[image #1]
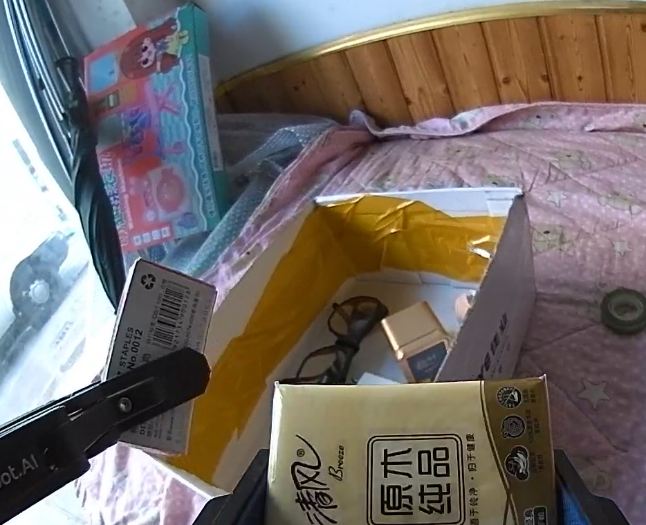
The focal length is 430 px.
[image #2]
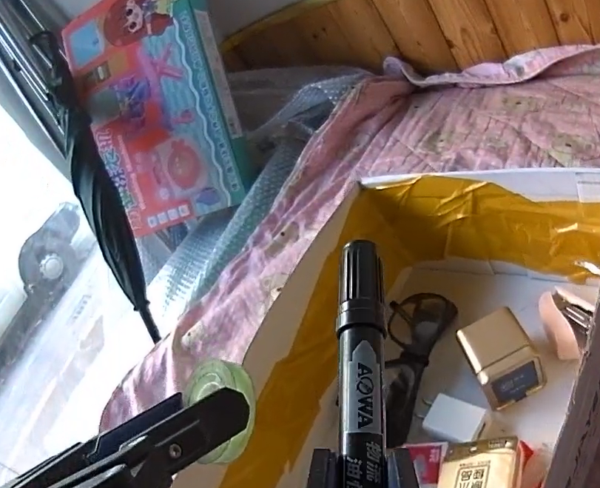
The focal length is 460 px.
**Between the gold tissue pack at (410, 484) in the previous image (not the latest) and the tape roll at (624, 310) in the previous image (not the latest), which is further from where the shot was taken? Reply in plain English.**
Between the tape roll at (624, 310) in the previous image (not the latest) and the gold tissue pack at (410, 484) in the previous image (not the latest), the more distant from the lens is the tape roll.

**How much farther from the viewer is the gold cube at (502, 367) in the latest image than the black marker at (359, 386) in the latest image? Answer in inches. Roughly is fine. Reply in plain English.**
The camera's distance to the gold cube at (502, 367) in the latest image is greater than its distance to the black marker at (359, 386) in the latest image by 6in.

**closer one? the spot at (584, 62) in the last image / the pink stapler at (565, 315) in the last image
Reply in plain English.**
Of the spot at (584, 62) in the last image and the pink stapler at (565, 315) in the last image, the shallower in depth is the pink stapler at (565, 315) in the last image.

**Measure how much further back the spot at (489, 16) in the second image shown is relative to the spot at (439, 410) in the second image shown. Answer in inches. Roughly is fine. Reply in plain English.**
The camera's distance to the spot at (489, 16) in the second image shown is greater than its distance to the spot at (439, 410) in the second image shown by 11in.

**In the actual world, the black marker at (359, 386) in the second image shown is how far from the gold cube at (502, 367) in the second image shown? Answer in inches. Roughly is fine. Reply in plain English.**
Measured in 3D, the distance from the black marker at (359, 386) in the second image shown to the gold cube at (502, 367) in the second image shown is 8in.

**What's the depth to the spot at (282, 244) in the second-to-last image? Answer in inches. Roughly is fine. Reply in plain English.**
The distance between the lens and the spot at (282, 244) in the second-to-last image is 17in.

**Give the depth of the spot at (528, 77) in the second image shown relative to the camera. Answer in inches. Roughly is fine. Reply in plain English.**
From the lens, the spot at (528, 77) in the second image shown is about 22in away.

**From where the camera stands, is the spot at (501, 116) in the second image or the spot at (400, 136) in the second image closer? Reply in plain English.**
Of the spot at (501, 116) in the second image and the spot at (400, 136) in the second image, nearest the camera position is the spot at (501, 116) in the second image.

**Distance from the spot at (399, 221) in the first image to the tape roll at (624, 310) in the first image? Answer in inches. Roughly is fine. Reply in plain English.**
A straight line from the tape roll at (624, 310) in the first image to the spot at (399, 221) in the first image would be 9in long.

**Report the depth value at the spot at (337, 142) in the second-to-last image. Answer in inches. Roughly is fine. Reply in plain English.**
The spot at (337, 142) in the second-to-last image is at a depth of 30in.

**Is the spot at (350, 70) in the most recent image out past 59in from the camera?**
No.

